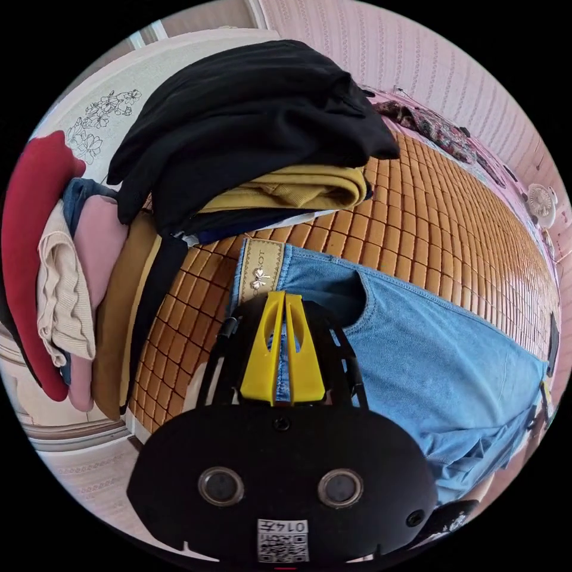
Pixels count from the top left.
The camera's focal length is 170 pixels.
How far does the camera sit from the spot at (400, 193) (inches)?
9.1 in.

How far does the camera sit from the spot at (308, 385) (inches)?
2.5 in.

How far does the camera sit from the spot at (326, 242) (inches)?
8.6 in.

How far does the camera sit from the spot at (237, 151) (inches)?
3.6 in.

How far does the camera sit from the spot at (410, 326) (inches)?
6.5 in.

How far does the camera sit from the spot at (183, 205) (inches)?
4.2 in.

